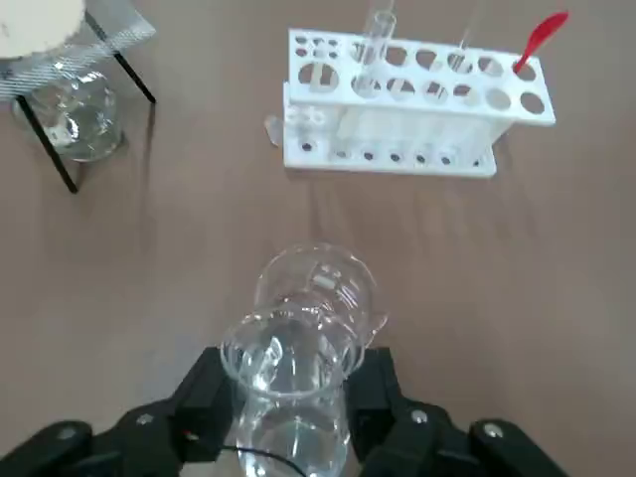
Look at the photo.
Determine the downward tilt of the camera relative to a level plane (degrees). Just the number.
68
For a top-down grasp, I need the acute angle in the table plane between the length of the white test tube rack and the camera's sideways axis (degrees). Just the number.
1
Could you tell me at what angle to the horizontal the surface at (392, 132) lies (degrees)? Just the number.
86
